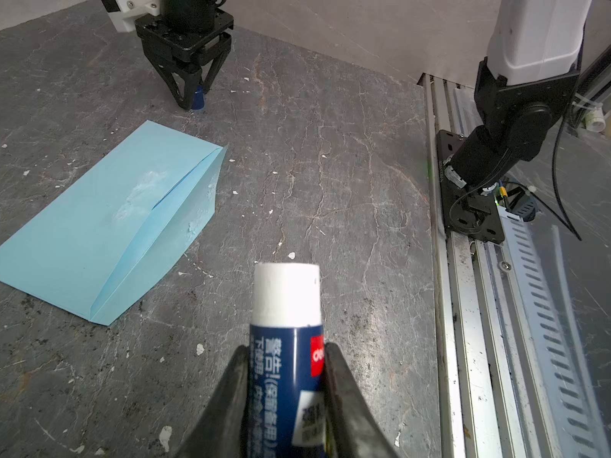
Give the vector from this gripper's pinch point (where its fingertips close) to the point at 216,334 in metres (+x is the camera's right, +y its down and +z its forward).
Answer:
(-0.066, 0.034, 0.113)

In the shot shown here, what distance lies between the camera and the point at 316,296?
0.086 m

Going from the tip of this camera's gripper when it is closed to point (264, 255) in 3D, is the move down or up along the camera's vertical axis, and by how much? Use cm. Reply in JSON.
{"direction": "up", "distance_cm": 2.2}

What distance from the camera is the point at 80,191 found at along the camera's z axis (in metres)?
0.247

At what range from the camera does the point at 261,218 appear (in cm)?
28.0

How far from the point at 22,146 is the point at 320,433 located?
0.398 metres

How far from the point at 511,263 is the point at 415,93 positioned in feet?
1.151

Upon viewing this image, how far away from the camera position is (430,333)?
0.252m

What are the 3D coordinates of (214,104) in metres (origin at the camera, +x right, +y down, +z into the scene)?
(-0.138, -0.175, 0.368)

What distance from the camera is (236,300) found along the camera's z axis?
0.228 m

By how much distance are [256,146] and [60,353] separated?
0.274 m

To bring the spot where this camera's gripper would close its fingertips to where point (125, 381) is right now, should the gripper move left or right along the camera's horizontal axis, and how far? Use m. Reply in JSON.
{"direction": "left", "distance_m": 0.122}

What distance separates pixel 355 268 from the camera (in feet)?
0.891

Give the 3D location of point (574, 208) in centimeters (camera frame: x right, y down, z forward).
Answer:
(39.0, -2.8, 40.2)

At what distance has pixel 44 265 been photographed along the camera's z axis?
204 mm

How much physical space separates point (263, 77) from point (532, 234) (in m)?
0.457

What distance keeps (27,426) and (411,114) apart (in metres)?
0.570

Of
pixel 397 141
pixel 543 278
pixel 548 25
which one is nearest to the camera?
pixel 548 25

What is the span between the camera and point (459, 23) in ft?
1.642

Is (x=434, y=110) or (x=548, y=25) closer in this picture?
(x=548, y=25)

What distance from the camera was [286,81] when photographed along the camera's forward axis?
0.446 metres

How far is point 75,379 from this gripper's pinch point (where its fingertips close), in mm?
181

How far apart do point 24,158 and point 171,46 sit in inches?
7.74

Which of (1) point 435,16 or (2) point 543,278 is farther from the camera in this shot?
(1) point 435,16

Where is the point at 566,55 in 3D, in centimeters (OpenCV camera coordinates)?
(23.6, -14.8, 24.2)

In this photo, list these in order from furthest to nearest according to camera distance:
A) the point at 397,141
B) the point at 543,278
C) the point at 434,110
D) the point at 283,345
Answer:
the point at 434,110 → the point at 397,141 → the point at 543,278 → the point at 283,345

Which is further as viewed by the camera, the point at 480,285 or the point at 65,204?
the point at 480,285
